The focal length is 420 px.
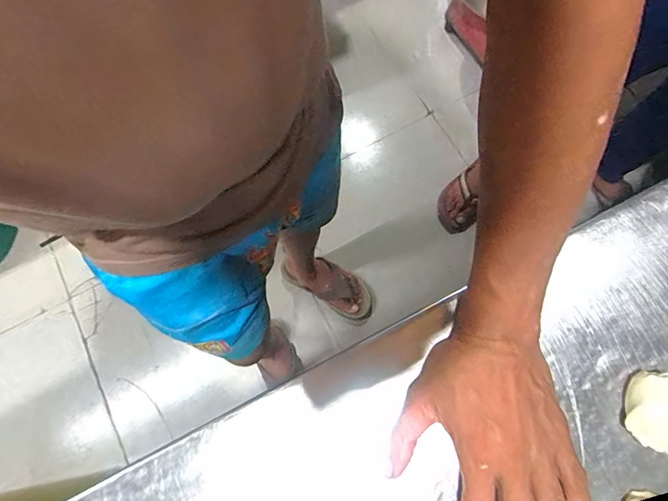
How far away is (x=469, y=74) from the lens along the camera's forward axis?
131.2 cm

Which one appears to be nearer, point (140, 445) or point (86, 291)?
point (140, 445)

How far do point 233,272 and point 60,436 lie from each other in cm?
90.0

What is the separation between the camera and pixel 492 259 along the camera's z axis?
0.26m

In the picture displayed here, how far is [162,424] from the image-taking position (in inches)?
44.77

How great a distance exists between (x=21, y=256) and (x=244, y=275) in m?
1.07

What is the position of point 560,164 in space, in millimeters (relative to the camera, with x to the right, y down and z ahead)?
(122, -46, 215)

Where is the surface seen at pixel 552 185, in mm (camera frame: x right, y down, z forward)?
(122, -36, 223)

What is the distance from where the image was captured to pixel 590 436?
302mm

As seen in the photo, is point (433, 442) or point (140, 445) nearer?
point (433, 442)

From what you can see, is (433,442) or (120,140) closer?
(120,140)

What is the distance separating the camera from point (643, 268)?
0.33m

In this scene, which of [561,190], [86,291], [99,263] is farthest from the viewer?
[86,291]

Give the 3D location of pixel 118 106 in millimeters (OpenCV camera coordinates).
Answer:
(-100, -68, 211)

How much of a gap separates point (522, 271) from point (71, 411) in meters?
1.25

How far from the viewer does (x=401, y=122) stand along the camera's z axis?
134.4cm

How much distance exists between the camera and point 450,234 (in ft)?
3.89

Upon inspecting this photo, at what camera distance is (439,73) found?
1.35 meters

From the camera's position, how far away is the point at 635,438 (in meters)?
0.29

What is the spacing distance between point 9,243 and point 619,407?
4.971 feet

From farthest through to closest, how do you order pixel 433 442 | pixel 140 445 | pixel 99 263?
pixel 140 445
pixel 99 263
pixel 433 442

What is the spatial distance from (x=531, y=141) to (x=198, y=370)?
1129 mm

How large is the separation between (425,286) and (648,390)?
2.875ft
